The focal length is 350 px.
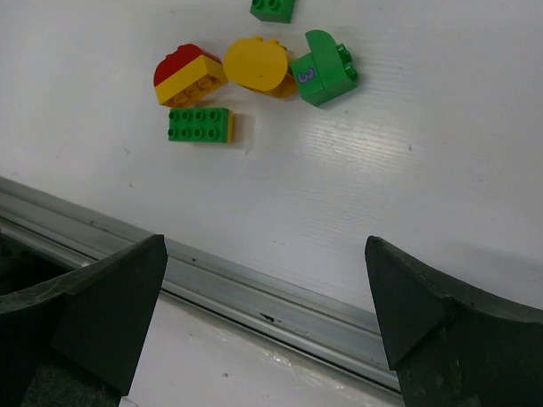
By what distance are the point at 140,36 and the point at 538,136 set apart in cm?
39.0

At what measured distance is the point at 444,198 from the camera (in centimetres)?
25.5

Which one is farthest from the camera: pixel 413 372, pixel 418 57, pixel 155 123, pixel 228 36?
pixel 155 123

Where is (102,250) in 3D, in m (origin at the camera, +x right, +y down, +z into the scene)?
(-0.214, 0.060, 0.444)

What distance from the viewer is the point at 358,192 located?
0.933 feet

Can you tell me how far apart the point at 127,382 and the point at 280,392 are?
243mm

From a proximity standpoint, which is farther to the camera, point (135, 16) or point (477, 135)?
point (135, 16)

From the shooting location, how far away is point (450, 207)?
0.253m

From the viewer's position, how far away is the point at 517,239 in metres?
0.235

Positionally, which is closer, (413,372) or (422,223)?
(413,372)

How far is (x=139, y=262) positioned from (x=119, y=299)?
0.058ft

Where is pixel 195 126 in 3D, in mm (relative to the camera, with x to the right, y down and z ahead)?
(-70, -71, 323)

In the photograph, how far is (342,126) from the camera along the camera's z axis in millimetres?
288

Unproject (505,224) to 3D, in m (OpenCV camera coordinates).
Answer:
(0.163, 0.015, 0.238)

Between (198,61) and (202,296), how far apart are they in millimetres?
237

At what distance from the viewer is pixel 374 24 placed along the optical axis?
0.891 feet

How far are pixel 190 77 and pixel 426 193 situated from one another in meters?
0.227

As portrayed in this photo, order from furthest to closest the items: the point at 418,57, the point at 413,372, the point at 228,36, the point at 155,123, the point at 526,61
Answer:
the point at 155,123, the point at 228,36, the point at 418,57, the point at 526,61, the point at 413,372

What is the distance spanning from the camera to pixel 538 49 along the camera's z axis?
0.735ft

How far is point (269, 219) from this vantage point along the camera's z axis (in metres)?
0.324

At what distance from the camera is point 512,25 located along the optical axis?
23.0 centimetres

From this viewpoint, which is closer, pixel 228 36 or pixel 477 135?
pixel 477 135

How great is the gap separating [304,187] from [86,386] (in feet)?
0.777
